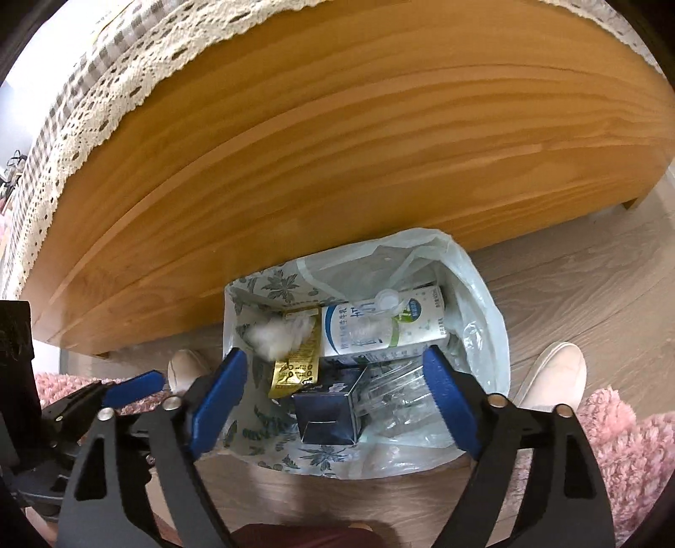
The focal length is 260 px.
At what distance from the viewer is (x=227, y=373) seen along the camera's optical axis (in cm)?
9.4

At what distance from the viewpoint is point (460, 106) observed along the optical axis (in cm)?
12.2

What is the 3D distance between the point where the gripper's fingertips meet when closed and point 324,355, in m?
0.194

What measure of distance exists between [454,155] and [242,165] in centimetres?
14.9

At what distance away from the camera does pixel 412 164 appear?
0.169 meters

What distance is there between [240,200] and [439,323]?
0.814 ft

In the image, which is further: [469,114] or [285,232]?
[285,232]

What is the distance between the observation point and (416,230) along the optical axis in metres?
0.216

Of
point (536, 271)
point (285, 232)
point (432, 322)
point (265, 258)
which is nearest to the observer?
point (285, 232)

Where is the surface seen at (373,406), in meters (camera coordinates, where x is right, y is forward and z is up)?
(0.042, 0.263, -0.142)

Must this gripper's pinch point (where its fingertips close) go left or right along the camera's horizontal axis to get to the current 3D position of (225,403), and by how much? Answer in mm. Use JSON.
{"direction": "left", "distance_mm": 44}

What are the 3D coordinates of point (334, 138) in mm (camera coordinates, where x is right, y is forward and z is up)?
(-1, 140, 84)

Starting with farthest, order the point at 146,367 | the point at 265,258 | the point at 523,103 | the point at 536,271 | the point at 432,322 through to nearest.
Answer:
the point at 146,367 > the point at 536,271 > the point at 432,322 > the point at 265,258 > the point at 523,103

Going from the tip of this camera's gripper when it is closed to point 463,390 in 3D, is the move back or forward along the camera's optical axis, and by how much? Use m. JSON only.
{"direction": "back", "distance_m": 0.049}

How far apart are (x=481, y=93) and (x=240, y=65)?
137mm

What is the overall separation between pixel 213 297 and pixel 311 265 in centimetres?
15.8

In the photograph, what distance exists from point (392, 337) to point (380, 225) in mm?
136

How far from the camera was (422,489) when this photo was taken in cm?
29.0

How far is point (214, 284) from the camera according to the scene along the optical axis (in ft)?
0.932

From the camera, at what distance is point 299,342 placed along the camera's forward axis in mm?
317

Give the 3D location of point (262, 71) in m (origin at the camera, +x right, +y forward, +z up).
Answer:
(-0.035, 0.090, 0.099)

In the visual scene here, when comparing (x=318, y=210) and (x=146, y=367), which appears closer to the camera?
(x=318, y=210)

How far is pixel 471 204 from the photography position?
0.224 metres

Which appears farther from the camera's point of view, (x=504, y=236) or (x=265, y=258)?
(x=504, y=236)

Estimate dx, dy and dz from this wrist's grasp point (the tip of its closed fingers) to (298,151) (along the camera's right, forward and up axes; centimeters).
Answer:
(-2.4, 1.5, 11.4)

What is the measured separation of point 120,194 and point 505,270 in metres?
0.501

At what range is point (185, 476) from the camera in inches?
1.71
